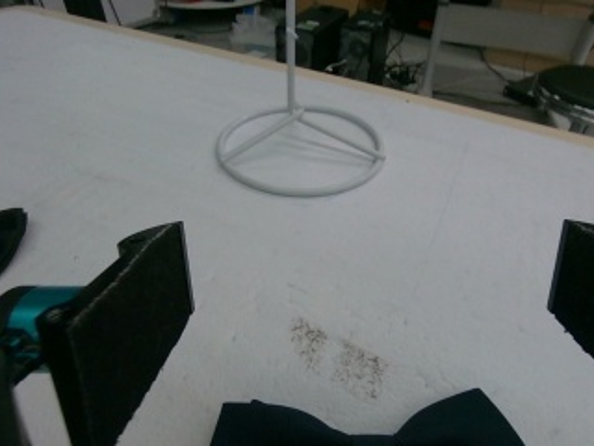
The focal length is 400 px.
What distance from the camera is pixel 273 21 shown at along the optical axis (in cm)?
264.3

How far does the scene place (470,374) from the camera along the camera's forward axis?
0.185m

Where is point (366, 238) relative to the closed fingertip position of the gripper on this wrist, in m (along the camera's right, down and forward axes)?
(0.027, 0.002, 0.142)

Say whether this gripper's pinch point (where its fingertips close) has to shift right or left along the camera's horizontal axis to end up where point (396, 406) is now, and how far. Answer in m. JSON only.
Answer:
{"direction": "right", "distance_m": 0.027}

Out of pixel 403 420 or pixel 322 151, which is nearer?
pixel 403 420

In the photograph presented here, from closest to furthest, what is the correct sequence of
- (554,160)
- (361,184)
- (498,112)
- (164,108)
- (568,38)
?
(361,184) < (554,160) < (164,108) < (568,38) < (498,112)

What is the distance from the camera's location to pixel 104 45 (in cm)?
50.7

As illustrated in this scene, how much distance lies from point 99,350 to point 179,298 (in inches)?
1.07

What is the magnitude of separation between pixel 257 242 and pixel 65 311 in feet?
0.623

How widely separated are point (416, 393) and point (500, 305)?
7.4cm

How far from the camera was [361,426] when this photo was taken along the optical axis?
6.66 inches

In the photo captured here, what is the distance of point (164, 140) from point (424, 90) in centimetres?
166.5

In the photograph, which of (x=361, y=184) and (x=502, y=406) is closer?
(x=502, y=406)

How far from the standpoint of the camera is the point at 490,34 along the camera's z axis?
1.556m

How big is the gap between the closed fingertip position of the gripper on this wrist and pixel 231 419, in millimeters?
96

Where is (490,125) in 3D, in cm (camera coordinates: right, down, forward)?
(18.3, -9.2, 36.6)

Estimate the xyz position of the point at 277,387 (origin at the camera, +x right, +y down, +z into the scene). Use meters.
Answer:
(-0.009, 0.074, 0.183)

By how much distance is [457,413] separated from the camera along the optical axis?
16.1cm

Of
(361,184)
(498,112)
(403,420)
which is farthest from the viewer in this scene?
(498,112)

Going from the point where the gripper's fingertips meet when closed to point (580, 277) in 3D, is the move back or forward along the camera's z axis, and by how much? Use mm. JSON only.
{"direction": "back", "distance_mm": 28}

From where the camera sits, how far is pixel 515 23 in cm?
150.8

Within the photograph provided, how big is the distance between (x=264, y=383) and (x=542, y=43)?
72.87 inches

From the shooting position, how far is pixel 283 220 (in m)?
0.266

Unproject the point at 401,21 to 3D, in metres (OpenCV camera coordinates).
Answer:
(0.675, -1.295, 2.536)

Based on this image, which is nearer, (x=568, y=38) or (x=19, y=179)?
(x=19, y=179)

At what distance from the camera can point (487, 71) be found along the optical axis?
7.061ft

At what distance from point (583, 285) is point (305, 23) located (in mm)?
1665
